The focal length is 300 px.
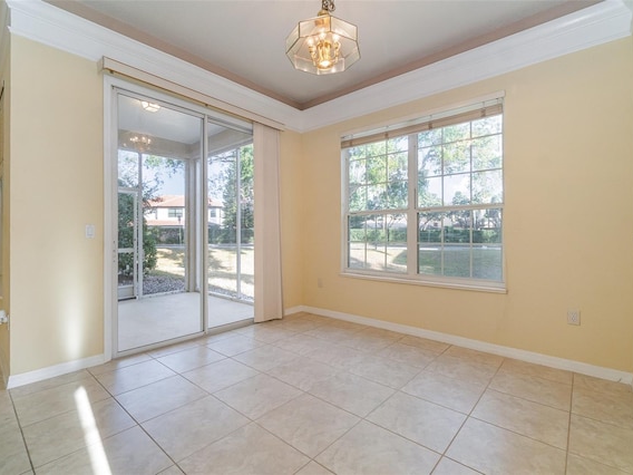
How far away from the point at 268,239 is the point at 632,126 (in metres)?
3.59

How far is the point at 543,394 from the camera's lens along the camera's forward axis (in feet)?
6.98

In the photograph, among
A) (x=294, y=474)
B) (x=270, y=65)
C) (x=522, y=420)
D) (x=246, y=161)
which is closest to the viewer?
(x=294, y=474)

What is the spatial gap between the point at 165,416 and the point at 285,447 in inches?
32.6

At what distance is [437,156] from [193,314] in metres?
3.41

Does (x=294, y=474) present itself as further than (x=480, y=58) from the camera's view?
No

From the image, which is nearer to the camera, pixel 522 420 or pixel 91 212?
pixel 522 420

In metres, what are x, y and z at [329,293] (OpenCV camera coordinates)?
(0.18, 0.79, 4.22)

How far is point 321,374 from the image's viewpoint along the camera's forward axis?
246 cm

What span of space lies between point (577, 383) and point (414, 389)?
127 cm

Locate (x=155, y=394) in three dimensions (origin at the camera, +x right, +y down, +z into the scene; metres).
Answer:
(-1.15, 1.12, 2.15)

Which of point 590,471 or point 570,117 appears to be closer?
point 590,471

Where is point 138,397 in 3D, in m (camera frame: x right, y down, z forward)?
(-1.24, 1.12, 2.10)

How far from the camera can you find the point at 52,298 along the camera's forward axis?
2420 millimetres

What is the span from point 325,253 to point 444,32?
279 centimetres

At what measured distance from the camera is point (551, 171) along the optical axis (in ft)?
8.39

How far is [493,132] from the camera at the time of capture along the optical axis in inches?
115

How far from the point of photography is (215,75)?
10.9 ft

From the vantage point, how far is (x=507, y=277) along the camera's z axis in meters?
2.79

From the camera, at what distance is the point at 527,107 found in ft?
8.76

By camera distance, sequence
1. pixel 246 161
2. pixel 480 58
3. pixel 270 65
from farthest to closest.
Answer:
pixel 246 161
pixel 270 65
pixel 480 58

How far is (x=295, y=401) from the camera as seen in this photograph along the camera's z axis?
205 centimetres

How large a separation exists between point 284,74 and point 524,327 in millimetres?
3675
